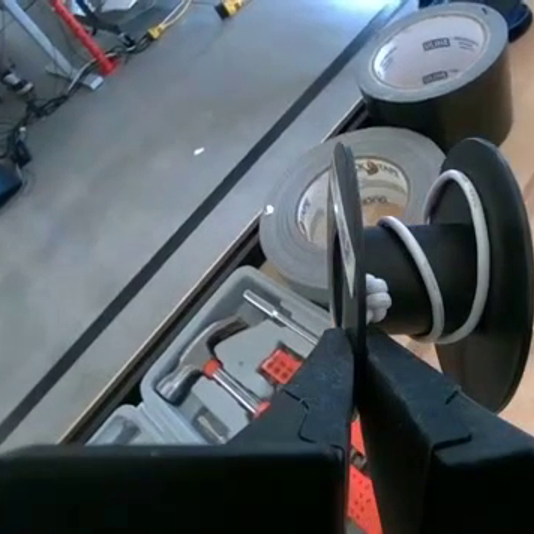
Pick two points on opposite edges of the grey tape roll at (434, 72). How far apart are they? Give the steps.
True span ~ 10.6 cm
Opposite edges: (359, 83), (509, 71)
Span in pixels = sqrt((509 - 359)**2 + (83 - 71)**2) = 150 px
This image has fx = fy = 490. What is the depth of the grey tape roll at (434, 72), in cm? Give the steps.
Distance from the camera = focal length * true span / span in pixels = 490 * 10.6 / 150 = 34.6 cm
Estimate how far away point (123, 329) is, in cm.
163.6
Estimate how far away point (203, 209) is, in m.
1.862
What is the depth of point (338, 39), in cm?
222.6
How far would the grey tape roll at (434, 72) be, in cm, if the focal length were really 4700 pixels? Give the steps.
Distance from the camera = focal length * true span / span in pixels = 4700 * 10.6 / 150 = 332.1 cm
